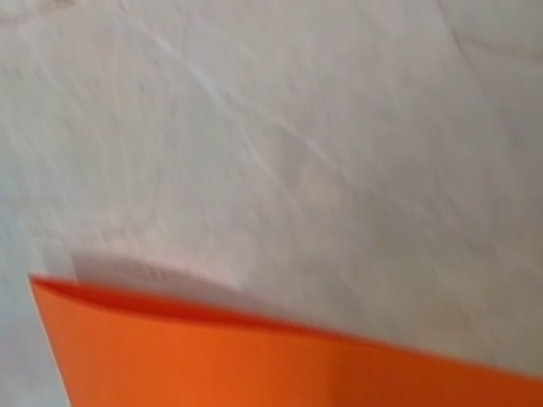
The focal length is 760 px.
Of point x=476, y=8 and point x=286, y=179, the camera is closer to point x=476, y=8.
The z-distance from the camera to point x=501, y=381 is 72 millimetres.
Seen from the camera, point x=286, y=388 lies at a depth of 91 millimetres.
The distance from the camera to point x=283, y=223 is 85 millimetres.
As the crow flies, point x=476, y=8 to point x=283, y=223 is 34 millimetres.
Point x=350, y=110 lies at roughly 73 millimetres from the camera.
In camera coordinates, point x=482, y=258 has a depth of 69 millimetres.
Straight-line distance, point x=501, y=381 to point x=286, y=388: 29 millimetres.
